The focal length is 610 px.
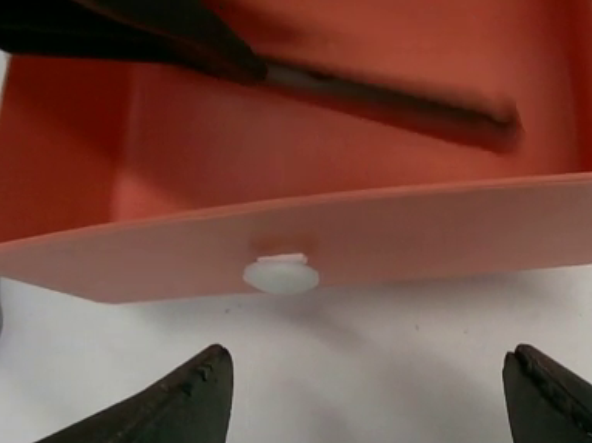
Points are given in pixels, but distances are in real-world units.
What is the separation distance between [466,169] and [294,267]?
71 millimetres

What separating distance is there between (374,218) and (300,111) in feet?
0.326

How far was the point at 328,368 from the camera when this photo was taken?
266mm

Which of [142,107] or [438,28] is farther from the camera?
[142,107]

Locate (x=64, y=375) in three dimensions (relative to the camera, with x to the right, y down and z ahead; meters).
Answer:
(-0.117, 0.079, 0.322)

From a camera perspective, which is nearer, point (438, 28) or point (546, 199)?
point (546, 199)

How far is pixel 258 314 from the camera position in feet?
0.956

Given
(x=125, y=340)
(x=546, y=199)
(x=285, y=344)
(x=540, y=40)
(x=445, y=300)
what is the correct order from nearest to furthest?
1. (x=546, y=199)
2. (x=540, y=40)
3. (x=445, y=300)
4. (x=285, y=344)
5. (x=125, y=340)

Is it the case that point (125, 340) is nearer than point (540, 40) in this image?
No

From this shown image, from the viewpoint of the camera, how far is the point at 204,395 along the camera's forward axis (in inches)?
4.89

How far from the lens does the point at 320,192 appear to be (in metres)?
0.217

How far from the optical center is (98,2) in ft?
0.453

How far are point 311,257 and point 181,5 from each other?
0.074 metres

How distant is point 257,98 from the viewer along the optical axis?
24.4 centimetres

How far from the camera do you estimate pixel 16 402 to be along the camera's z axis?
12.87 inches

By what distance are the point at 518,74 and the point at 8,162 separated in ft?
0.561

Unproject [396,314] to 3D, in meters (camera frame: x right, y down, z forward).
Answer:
(0.044, 0.041, 0.263)

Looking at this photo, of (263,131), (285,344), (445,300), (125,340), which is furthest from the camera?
(125,340)

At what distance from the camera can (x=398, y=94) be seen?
217 mm

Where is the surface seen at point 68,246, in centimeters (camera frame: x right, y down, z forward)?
(-6.1, 0.7, 17.2)

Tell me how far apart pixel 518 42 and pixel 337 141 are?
0.236ft

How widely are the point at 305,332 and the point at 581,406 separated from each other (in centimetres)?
19.1

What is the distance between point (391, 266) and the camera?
0.584 ft
